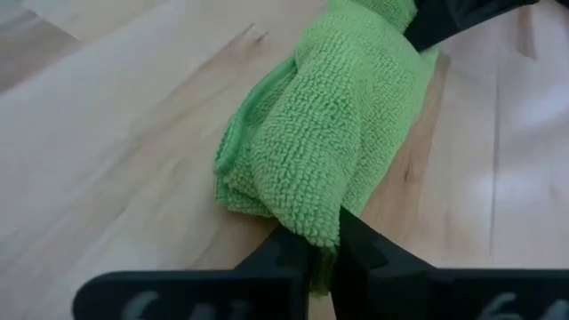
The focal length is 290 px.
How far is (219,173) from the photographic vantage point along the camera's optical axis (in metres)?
0.107

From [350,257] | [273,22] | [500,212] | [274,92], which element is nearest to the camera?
[350,257]

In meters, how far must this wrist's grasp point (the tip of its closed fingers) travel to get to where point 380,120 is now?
0.050

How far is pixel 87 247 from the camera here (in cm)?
9.5

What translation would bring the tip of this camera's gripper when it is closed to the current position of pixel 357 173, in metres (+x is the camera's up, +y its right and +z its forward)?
(0.015, 0.018, 0.007)

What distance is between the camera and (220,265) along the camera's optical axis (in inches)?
4.10

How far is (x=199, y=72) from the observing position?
147 millimetres

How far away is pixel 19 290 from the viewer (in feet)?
0.277

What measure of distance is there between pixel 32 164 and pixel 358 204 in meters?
0.122

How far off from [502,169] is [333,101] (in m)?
0.148

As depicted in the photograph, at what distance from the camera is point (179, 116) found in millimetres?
131

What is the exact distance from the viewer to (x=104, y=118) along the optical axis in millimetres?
119

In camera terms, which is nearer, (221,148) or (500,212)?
(221,148)

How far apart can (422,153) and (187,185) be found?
5.14 inches

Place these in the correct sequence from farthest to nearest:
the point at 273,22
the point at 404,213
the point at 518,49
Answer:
the point at 518,49 > the point at 273,22 > the point at 404,213

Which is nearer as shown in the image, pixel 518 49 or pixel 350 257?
pixel 350 257

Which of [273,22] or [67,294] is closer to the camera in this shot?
[67,294]

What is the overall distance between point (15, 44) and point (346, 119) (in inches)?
5.70

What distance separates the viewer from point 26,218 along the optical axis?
0.307 feet

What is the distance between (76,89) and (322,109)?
105mm

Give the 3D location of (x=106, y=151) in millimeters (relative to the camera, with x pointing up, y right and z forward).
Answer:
(4, -71, 112)

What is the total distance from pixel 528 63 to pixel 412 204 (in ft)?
0.815

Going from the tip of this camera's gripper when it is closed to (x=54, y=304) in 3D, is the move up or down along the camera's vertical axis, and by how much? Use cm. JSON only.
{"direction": "down", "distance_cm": 2.3}

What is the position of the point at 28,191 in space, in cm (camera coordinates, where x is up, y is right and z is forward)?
(-1.0, -8.9, 9.7)

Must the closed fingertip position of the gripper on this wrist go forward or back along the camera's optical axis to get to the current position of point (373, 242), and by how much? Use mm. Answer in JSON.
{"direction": "back", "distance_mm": 40}

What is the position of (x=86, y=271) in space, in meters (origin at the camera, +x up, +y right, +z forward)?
(-0.035, -0.064, 0.091)

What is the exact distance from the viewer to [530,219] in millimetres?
166
